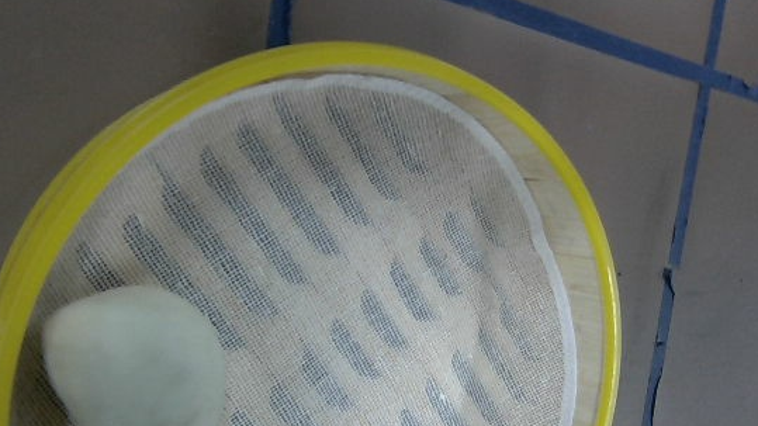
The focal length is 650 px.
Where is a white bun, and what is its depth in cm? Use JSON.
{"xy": [134, 407], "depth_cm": 19.4}
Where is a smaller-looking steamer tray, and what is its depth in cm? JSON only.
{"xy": [601, 343], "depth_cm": 26.4}
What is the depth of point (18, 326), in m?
0.164
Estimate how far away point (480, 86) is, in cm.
22.5
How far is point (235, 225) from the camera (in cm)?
22.2
